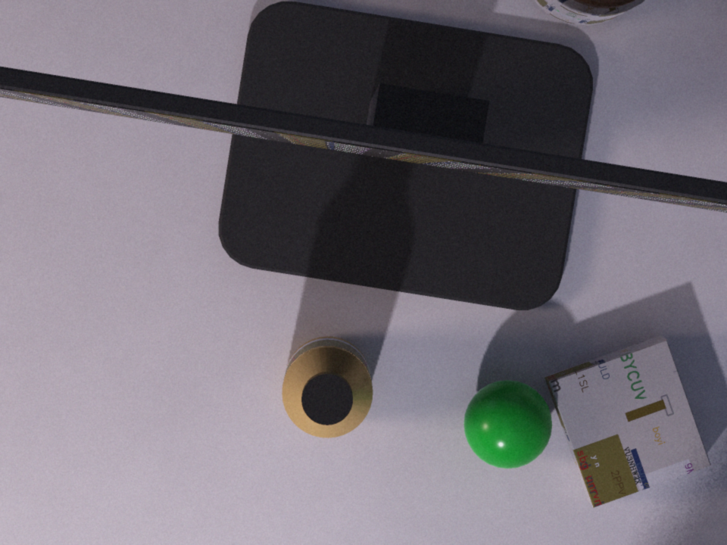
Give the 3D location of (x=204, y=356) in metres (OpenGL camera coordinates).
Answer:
(-0.101, -0.054, -1.274)

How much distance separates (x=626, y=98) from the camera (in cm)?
126.9

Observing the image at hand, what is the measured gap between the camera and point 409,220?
126.1 centimetres

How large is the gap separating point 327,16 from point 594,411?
29.9 cm

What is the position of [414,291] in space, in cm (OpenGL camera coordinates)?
(3.2, -1.2, -126.4)

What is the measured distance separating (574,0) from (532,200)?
0.489 ft

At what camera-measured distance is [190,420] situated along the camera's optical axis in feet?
4.19

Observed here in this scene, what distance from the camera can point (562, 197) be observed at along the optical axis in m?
1.26

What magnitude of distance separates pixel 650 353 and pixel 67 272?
14.61 inches

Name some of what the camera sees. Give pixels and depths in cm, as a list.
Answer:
- bottle [327, 387]: 116.0 cm
- box [627, 421]: 125.1 cm

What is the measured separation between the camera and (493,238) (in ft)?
4.14

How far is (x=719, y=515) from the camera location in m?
1.28

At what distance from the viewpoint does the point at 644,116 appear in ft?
4.17

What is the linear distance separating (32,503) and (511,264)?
0.34 meters

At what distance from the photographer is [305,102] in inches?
49.46
